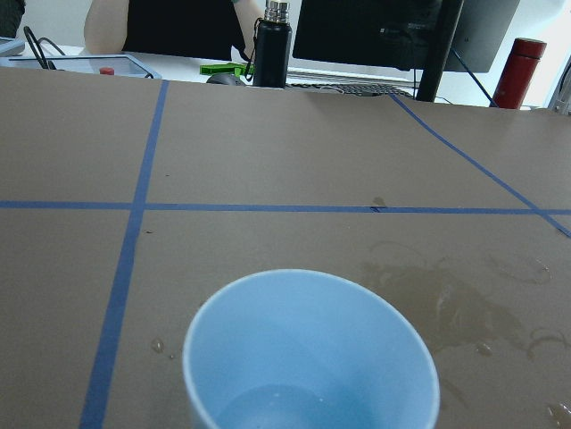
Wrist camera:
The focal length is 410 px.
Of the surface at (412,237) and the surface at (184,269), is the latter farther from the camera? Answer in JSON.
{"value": false}
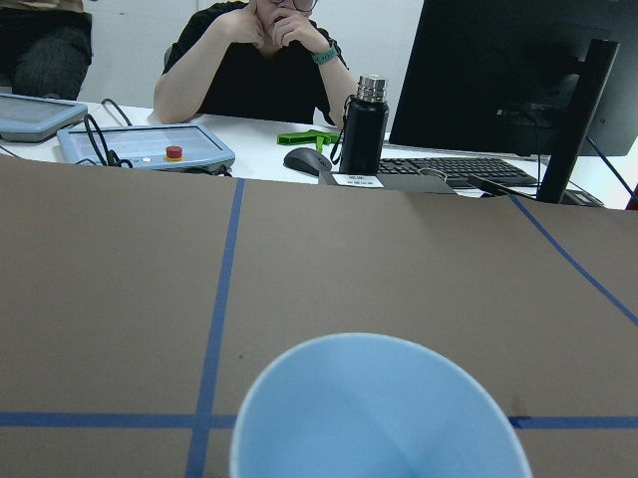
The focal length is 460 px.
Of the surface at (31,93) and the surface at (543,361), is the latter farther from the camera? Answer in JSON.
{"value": false}
